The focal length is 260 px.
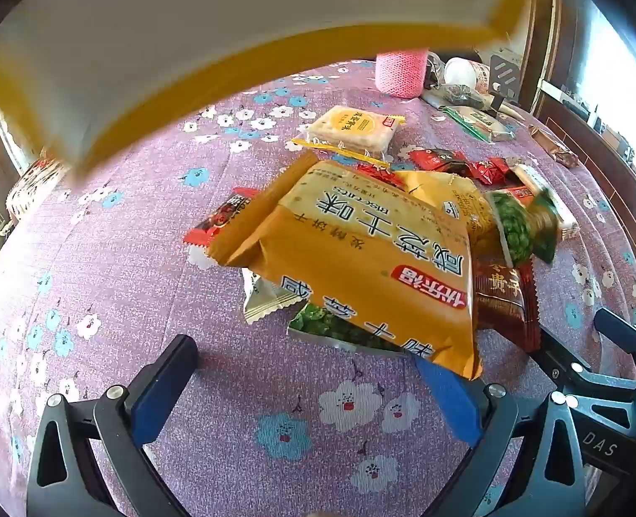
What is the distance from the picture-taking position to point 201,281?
0.13m

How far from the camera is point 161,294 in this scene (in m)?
0.12

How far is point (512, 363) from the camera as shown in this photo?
10.4cm

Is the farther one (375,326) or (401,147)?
(401,147)

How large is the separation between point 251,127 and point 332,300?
23.4cm

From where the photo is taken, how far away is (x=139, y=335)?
0.11 m

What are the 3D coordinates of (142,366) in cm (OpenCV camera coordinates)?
(-8.7, 5.4, 9.9)

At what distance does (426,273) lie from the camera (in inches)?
3.20

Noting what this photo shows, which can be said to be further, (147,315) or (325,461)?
(147,315)

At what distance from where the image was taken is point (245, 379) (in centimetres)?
10.2

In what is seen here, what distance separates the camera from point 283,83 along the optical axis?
0.35 metres

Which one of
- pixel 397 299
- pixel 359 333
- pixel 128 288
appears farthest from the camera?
pixel 128 288

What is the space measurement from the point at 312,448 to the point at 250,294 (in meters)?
0.07

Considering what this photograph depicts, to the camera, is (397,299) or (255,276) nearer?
(397,299)

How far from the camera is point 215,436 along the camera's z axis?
0.09 metres

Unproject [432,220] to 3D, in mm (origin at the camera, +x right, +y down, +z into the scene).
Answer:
(50, -17, 105)

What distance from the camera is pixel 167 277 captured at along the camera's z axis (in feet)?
0.43

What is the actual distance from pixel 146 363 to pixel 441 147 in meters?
0.30

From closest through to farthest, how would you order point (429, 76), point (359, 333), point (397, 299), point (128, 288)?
point (397, 299), point (359, 333), point (128, 288), point (429, 76)

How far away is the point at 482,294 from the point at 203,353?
0.427 feet

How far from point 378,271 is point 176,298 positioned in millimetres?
107

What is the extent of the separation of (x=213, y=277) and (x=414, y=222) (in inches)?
4.17

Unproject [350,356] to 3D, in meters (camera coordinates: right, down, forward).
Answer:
(0.015, 0.044, 0.111)
